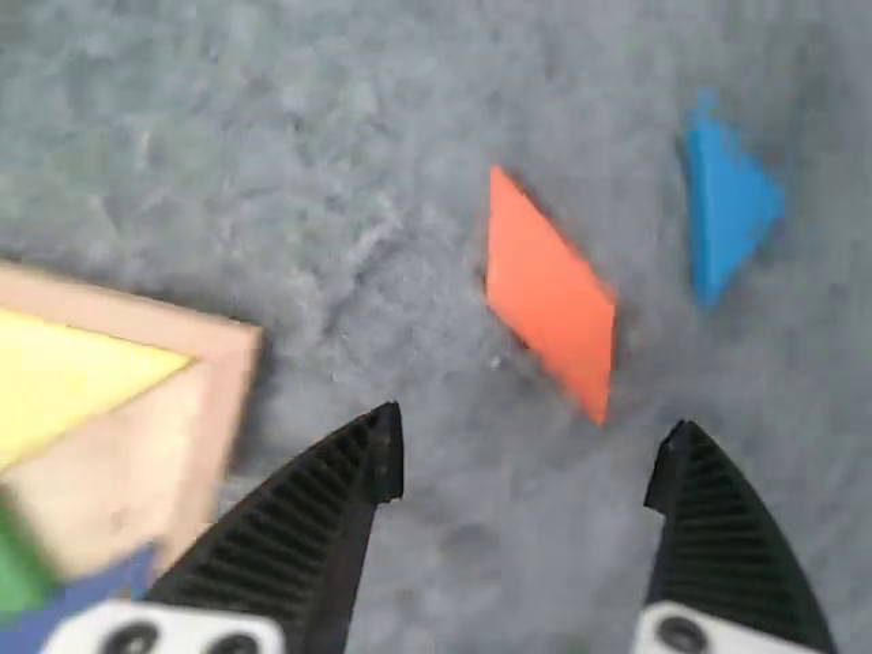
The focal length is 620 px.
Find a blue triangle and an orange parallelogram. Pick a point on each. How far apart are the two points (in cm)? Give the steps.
Blue triangle: at (725, 198), depth ≈ 17.4 cm
Orange parallelogram: at (552, 292), depth ≈ 17.1 cm
Gap in the image plane ≈ 5.6 cm
Depth gap = 17.4 - 17.1 = 0.3 cm
Straight-line distance = √(gap in the image plane² + depth gap²) = √(5.6² + 0.3²) = 5.6 cm
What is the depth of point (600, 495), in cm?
18.7
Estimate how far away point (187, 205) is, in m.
0.165
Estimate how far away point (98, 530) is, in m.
0.174
